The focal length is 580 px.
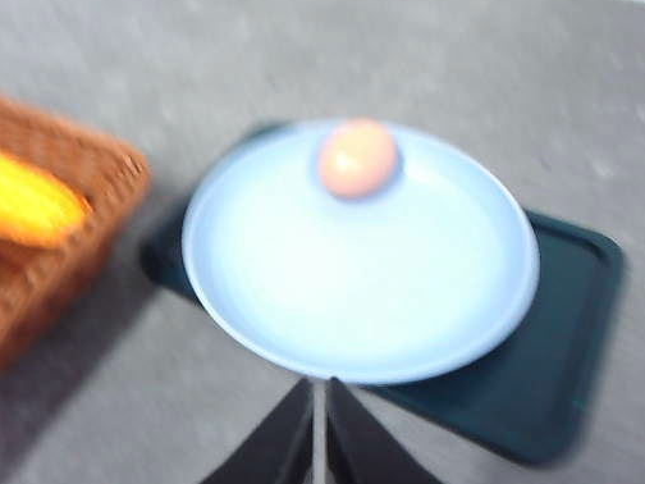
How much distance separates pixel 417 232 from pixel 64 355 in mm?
217

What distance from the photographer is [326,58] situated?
51.8cm

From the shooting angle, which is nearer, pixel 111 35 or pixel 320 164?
pixel 320 164

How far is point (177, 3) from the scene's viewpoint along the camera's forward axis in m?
0.582

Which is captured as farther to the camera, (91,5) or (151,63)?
(91,5)

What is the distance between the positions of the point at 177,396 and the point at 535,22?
47.7cm

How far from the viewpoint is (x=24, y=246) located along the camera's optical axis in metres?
0.352

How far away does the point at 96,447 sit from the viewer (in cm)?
28.0

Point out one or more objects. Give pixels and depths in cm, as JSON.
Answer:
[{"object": "plate", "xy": [408, 296], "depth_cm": 33.1}]

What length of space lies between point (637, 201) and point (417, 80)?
0.650 ft

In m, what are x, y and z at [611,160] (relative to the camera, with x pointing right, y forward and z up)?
(0.209, 0.426, 0.059)

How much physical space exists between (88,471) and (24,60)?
1.270ft

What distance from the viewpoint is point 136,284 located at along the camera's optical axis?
347mm

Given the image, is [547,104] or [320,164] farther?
[547,104]

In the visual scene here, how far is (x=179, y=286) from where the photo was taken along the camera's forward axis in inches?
13.39

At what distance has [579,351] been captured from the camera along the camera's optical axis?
0.312m

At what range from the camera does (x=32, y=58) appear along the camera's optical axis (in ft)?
1.682

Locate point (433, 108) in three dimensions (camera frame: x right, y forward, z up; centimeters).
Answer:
(8.9, 46.8, 10.7)
